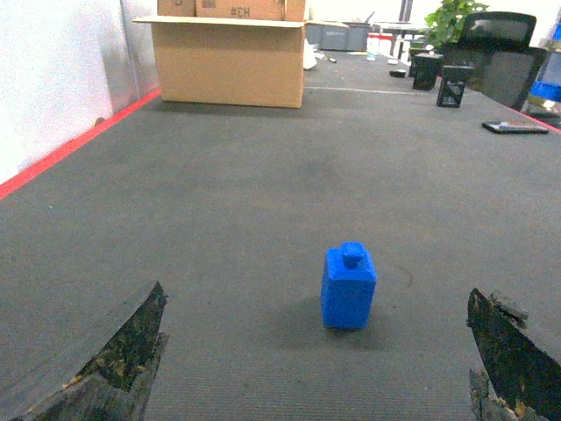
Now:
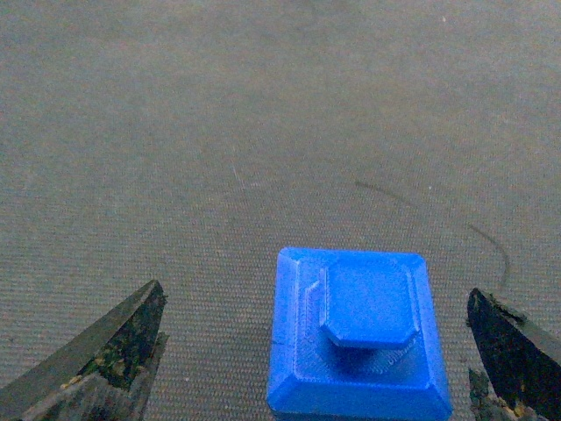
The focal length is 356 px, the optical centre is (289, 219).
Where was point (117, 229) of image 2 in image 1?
[245, 266]
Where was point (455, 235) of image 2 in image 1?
[390, 268]
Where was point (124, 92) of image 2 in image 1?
[228, 213]
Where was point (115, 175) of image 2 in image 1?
[237, 247]
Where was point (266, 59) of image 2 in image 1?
[295, 199]
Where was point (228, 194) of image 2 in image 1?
[290, 254]
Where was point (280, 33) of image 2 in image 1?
[299, 187]
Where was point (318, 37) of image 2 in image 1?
[319, 189]
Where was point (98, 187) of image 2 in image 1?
[231, 251]
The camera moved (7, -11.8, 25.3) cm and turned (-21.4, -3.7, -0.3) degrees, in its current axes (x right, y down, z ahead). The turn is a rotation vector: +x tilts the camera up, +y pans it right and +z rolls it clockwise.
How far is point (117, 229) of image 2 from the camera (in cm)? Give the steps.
In image 1: (245, 266)
Lens distortion: small
With the camera's turn undone = (245, 266) rotated by (21.4, 3.7, 0.3) degrees = (268, 131)
Disparity in x = 268 − 117 = 151 px
Pixels from centre = 268 − 289 = -21 px
Depth = (focal length × move right − pixels from centre × move ahead) ÷ disparity = (356 × 7 − (-21) × 25.3) ÷ 151 = (2492 − (-531.3)) ÷ 151 = 3023.3 ÷ 151 = 20.0 cm
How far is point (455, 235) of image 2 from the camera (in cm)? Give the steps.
In image 1: (390, 268)
Lens distortion: small
With the camera's turn undone = (390, 268) rotated by (21.4, 3.7, 0.3) degrees = (418, 133)
Disparity in y = 133 − 235 = -102 px
Pixels from centre = 133 − 219 = -86 px
Depth = (focal length × move down − pixels from centre × move ahead) ÷ disparity = (356 × (-11.8) − (-86) × 25.3) ÷ (-102) = (-4200.8 − (-2175.8)) ÷ (-102) = -2025 ÷ (-102) = 19.9 cm
